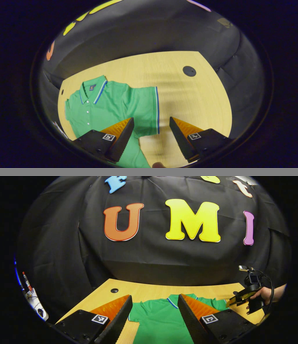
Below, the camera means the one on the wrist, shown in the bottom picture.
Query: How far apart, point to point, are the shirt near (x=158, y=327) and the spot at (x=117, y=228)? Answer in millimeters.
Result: 667 millimeters
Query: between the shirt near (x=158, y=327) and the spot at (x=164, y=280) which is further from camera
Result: the spot at (x=164, y=280)
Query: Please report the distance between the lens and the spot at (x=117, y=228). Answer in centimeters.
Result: 57.5 centimeters
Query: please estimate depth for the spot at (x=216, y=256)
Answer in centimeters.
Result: 49.0 centimeters
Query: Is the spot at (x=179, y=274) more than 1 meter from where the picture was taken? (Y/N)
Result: N
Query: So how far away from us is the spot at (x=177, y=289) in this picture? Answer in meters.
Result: 0.559 meters
